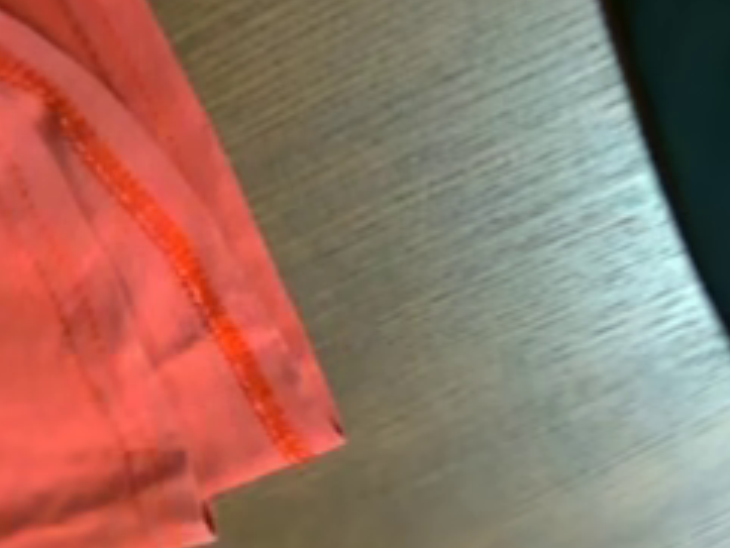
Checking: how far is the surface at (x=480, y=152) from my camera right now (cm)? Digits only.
21.7
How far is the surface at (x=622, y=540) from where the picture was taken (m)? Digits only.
0.278
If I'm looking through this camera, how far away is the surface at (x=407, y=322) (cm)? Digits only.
23.2
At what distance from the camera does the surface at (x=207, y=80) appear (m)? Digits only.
0.196
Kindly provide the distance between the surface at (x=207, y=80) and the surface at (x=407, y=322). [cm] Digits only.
7.4
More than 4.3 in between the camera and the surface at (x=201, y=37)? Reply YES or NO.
YES
